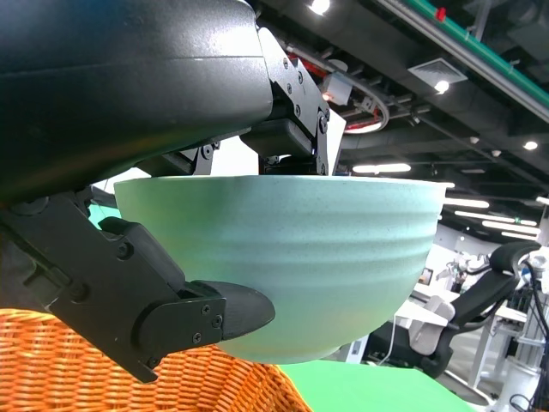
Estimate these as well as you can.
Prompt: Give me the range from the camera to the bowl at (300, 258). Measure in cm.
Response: The depth is 10.9 cm.

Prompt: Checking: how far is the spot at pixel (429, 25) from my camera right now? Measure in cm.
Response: Roughly 311.2 cm.

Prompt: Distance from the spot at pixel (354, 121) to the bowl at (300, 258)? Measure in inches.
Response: approx 234.9 in

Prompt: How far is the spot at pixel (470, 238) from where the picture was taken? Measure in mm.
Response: Roughly 5915 mm.

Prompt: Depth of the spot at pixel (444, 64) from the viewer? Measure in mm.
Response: 3687 mm or so.

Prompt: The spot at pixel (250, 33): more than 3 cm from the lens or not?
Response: yep

